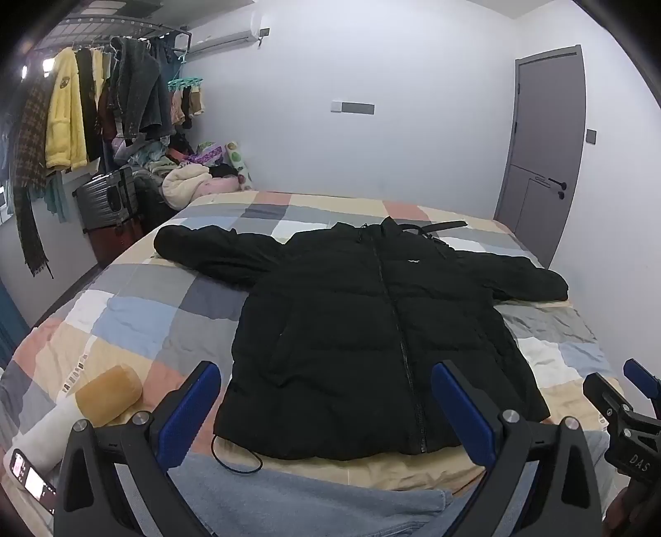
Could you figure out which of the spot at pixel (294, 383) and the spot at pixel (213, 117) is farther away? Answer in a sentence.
The spot at pixel (213, 117) is the more distant one.

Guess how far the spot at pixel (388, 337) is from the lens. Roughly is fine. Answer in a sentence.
It's roughly 0.4 metres from the lens.

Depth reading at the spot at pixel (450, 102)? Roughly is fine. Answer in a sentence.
It's about 1.4 metres away.

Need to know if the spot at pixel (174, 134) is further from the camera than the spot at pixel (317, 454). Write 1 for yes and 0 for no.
1

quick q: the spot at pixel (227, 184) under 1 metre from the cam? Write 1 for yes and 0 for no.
0

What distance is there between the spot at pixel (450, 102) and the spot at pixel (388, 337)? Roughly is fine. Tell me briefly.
Approximately 2.1 metres.

